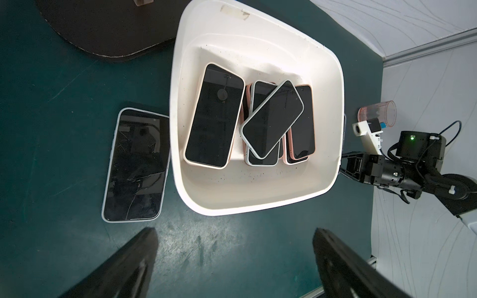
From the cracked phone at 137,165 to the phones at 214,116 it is 0.130 m.
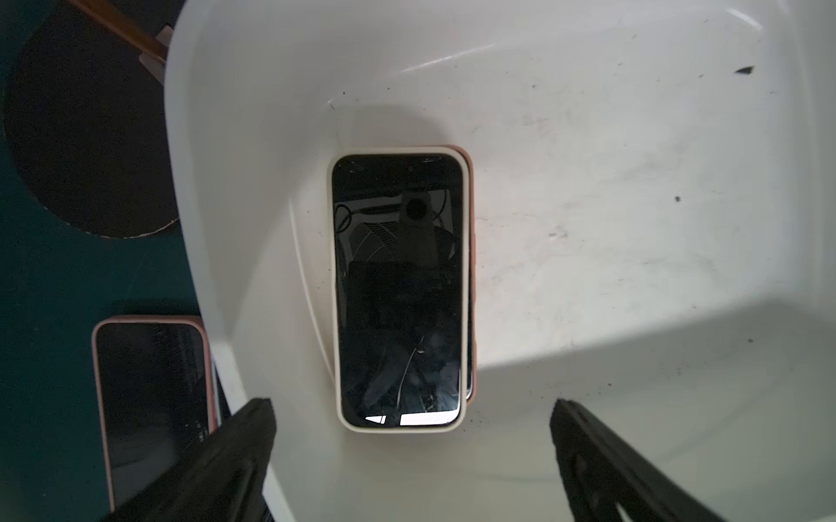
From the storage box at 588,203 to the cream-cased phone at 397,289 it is 0.136 m.
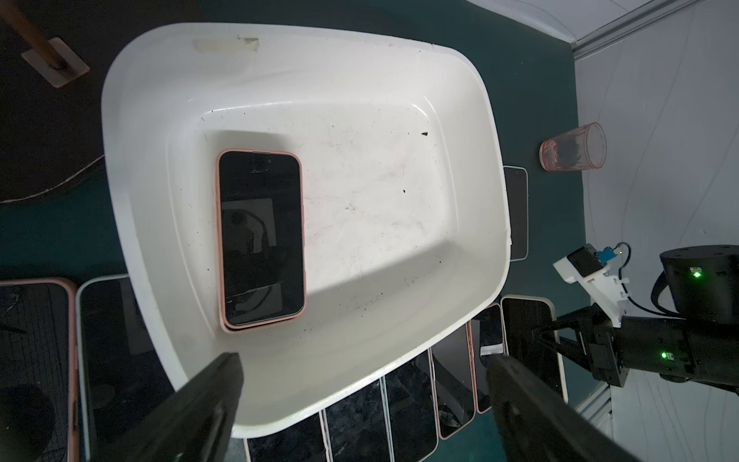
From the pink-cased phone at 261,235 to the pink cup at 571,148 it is 0.510 m.
